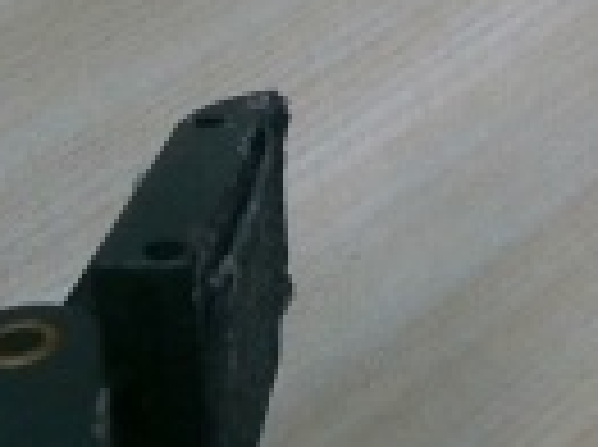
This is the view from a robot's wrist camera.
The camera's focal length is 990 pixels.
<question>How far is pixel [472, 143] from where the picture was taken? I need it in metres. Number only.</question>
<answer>0.159</answer>
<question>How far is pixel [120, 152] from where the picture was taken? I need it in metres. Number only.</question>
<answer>0.155</answer>
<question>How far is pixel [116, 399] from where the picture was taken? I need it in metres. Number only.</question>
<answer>0.077</answer>
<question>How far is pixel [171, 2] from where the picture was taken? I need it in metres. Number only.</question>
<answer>0.165</answer>
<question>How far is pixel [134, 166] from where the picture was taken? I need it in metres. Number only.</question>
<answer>0.155</answer>
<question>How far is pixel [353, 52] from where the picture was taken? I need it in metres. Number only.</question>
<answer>0.164</answer>
